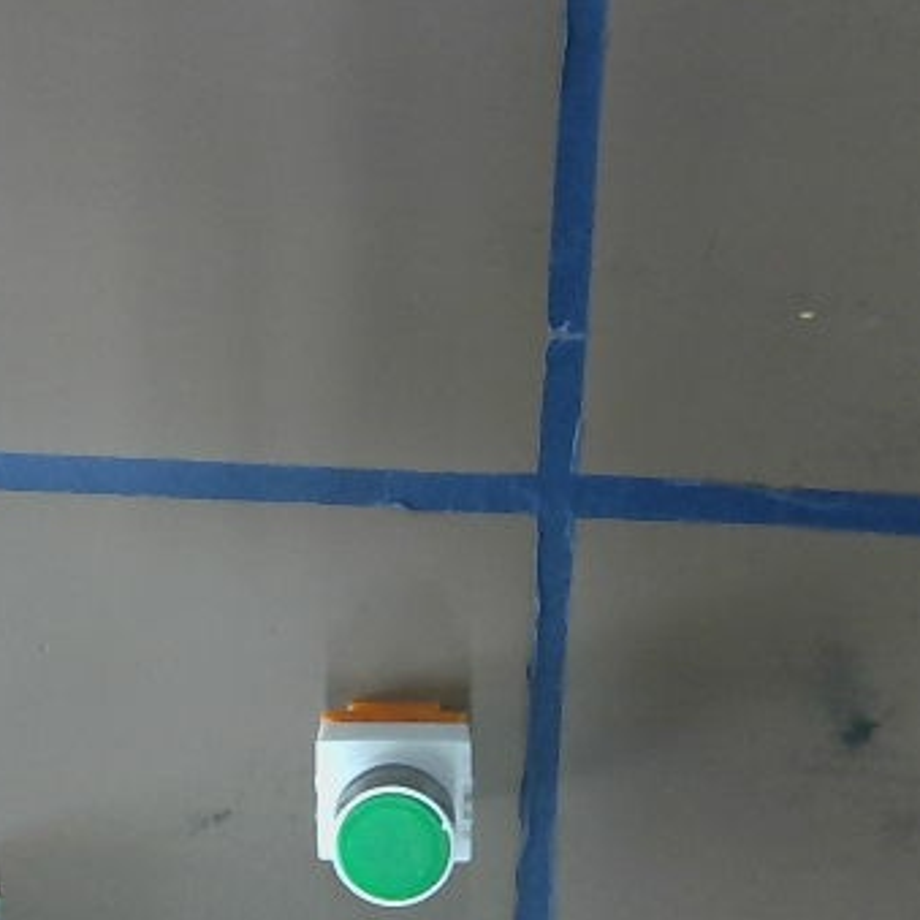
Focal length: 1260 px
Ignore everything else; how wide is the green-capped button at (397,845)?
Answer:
Around 0.024m
